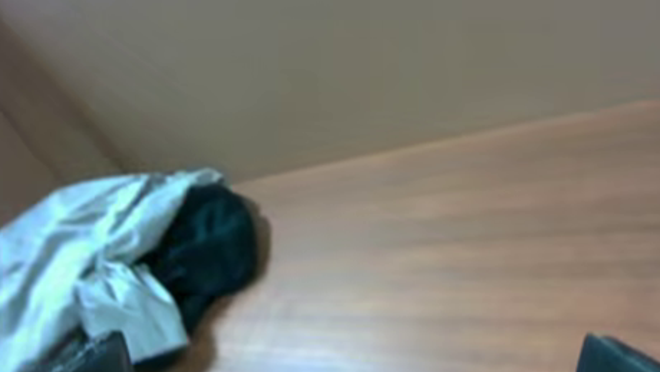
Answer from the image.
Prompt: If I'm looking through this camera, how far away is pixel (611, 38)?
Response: 19.3 inches.

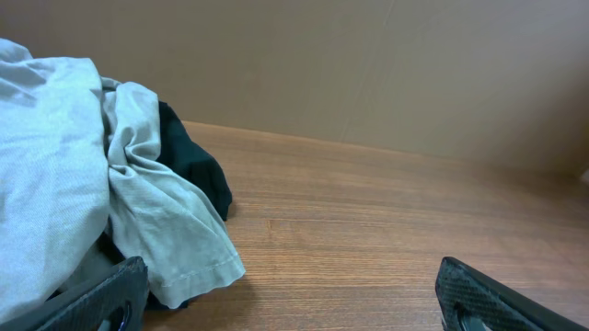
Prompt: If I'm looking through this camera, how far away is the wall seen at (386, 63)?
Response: 23.2 inches.

